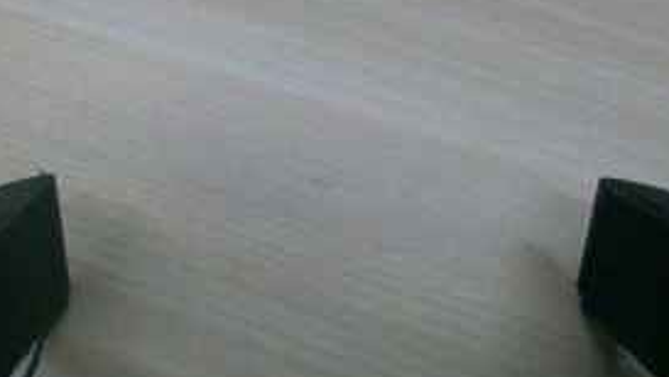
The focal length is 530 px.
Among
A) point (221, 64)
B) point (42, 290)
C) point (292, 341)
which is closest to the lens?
point (42, 290)

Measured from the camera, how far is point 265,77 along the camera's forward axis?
11.9 centimetres

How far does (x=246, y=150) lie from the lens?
11.2cm

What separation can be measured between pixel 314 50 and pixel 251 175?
0.04 m

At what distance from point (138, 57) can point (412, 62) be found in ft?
0.21

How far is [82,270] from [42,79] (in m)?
0.05

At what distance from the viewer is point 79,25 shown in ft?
0.39

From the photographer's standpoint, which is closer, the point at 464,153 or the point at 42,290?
the point at 42,290

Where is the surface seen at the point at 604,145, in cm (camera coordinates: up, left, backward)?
(0.9, -5.7, -12.1)

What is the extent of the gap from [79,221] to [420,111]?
7.5 centimetres

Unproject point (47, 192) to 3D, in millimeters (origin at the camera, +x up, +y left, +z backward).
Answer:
(-1, 43, -75)

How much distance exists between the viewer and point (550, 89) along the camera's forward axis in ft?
0.41

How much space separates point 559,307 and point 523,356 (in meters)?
0.01

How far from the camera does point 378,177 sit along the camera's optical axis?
0.368 feet

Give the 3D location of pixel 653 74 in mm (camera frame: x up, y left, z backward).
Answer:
(27, -73, -130)

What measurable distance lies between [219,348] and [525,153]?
74 millimetres

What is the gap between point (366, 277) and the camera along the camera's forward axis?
10.3 centimetres

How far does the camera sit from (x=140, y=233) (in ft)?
0.33

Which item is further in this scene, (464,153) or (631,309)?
(464,153)

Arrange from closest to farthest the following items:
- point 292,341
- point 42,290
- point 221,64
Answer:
point 42,290 → point 292,341 → point 221,64

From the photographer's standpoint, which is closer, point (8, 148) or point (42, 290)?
point (42, 290)

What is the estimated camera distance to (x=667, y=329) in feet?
0.26

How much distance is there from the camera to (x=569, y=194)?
4.52 inches
